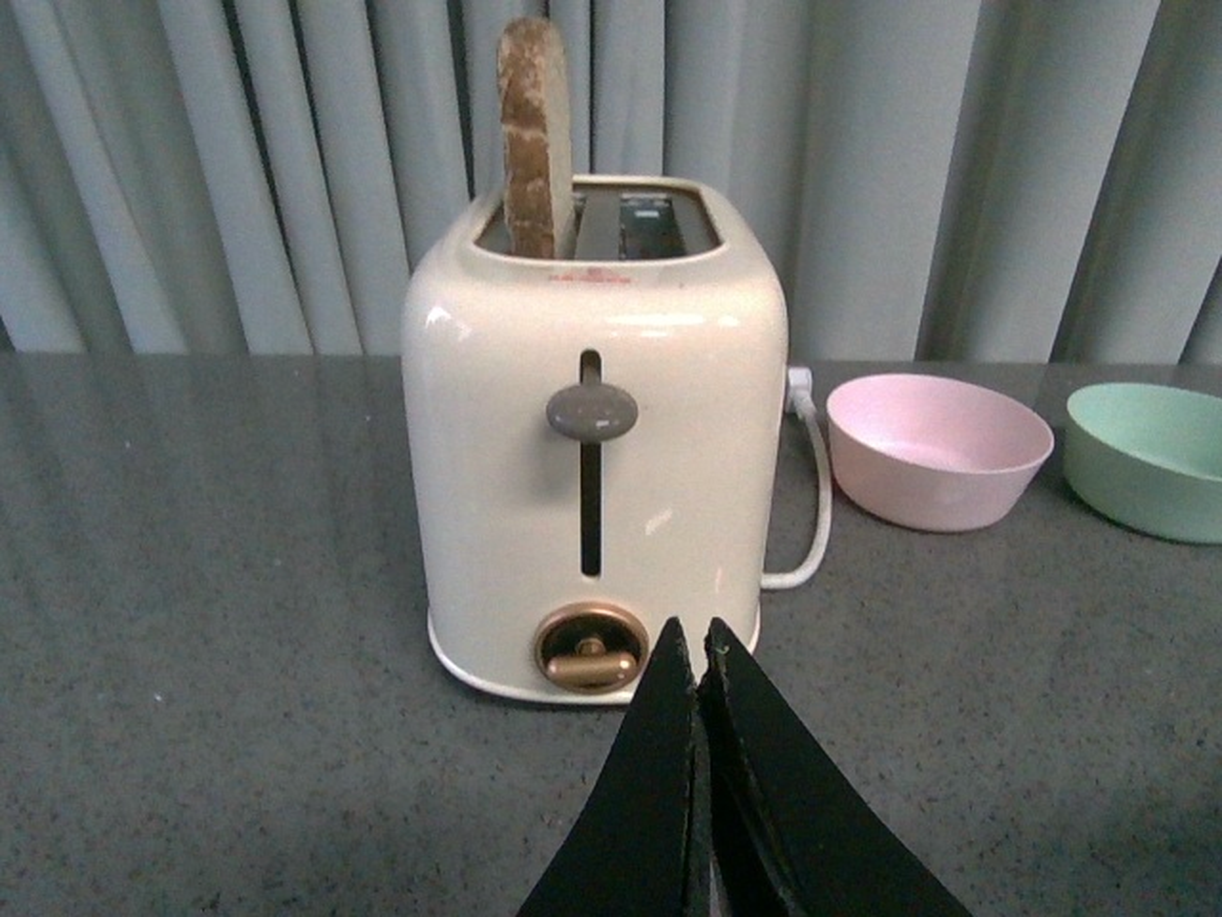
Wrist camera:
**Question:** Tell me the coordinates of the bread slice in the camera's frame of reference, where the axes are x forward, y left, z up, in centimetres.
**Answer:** (26.1, 2.7, 13.5)

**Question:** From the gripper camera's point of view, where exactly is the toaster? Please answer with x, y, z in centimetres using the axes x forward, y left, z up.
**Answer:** (20.0, 0.5, 1.9)

